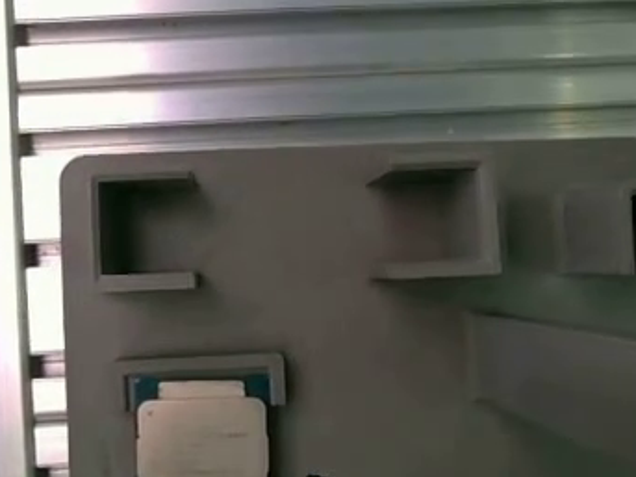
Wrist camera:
Need depth of the point at (601, 420) from the camera. Use m. Roughly is fine.
Answer:
0.17 m
Camera distance of the cpu at (203, 455), in m? Roughly is fine.
Answer:
0.24 m
Between the cpu at (203, 455) and the plate at (397, 381), how far is it, in m? Roughly is fine.
Answer:
0.07 m
please estimate depth for the plate at (397, 381)
Use m. Roughly is fine.
Answer:
0.27 m
Can you measure the point at (334, 190) to the point at (78, 257), in m? Roughly is fine.
Answer:
0.09 m
What's the length of the vector from the point at (462, 25) to the point at (267, 294), in m? Roughly is fine.
Answer:
0.12 m
Find the depth of the point at (462, 25). Use m. Roughly is fine.
Answer:
0.28 m
how far away is the point at (78, 257) from the camera in this shot
Use m. Roughly is fine.
Answer:
0.25 m
